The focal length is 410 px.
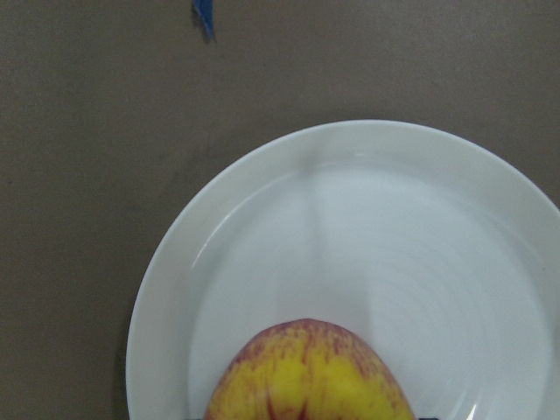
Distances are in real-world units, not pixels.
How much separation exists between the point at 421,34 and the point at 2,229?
200 millimetres

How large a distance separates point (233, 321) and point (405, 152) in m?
0.097

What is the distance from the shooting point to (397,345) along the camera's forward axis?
6.47 inches

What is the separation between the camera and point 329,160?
0.165 m

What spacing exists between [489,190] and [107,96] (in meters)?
0.165

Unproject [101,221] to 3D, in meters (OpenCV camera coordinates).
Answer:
(-0.076, 0.004, 0.171)

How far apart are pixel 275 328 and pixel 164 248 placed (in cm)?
5.0

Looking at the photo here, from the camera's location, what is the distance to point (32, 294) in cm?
16.8

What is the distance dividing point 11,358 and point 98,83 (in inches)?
4.74

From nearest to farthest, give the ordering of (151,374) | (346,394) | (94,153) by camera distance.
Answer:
(346,394), (151,374), (94,153)

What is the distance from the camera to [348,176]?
16.7 cm

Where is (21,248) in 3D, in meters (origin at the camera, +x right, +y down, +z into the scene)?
(-0.108, 0.016, 0.170)

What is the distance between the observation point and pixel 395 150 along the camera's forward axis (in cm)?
16.3

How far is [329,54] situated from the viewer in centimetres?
18.0

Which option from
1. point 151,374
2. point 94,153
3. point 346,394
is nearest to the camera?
point 346,394

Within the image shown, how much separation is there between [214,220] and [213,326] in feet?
0.141

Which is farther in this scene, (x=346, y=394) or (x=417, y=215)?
(x=417, y=215)

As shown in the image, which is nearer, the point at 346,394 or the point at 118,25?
the point at 346,394

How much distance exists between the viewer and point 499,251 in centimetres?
16.6

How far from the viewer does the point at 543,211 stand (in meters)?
0.158

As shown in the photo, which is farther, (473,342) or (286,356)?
(473,342)

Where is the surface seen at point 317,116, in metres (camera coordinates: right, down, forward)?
(0.016, -0.042, 0.178)

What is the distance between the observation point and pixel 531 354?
163 millimetres
